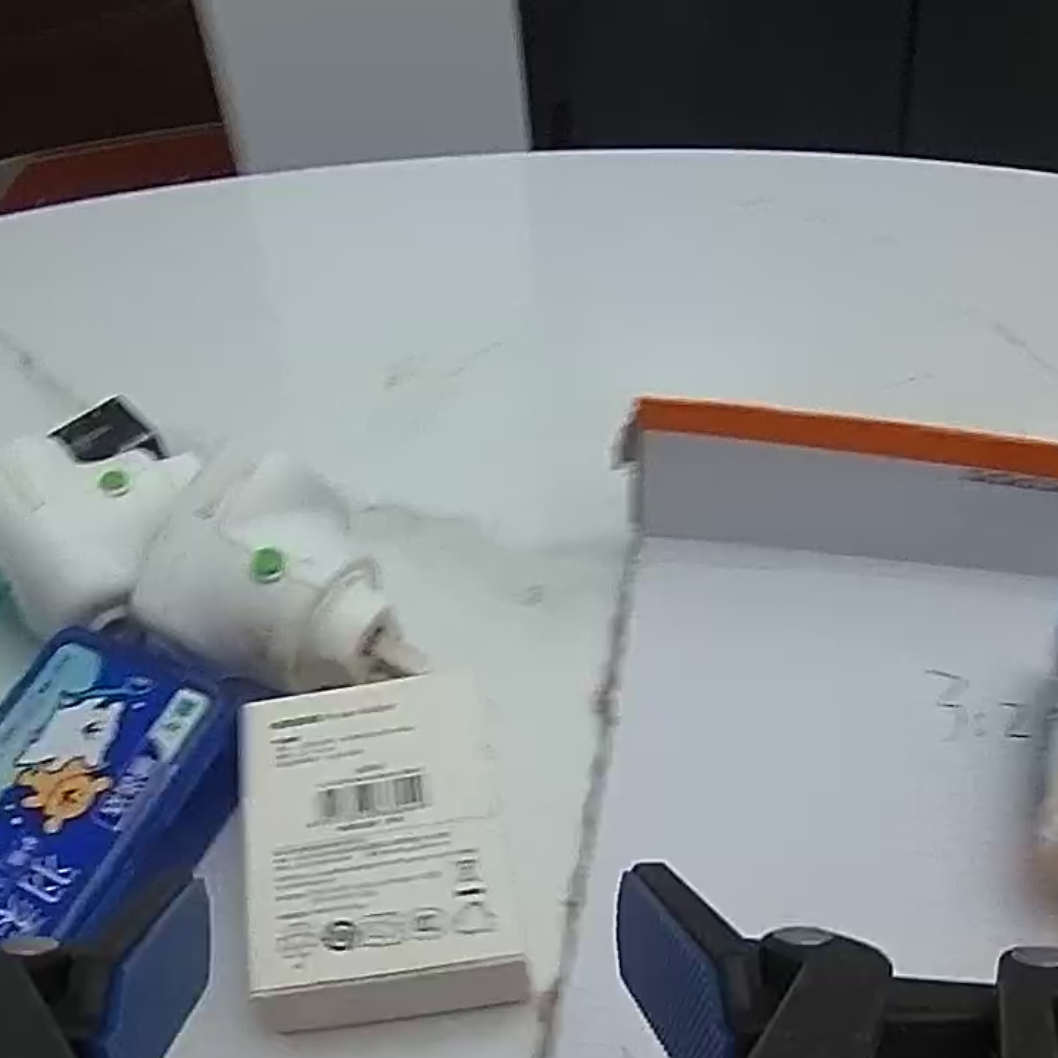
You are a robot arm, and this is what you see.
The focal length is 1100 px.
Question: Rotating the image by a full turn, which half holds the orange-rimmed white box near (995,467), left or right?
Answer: right

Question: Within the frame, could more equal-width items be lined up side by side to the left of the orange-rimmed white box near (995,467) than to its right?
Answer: yes

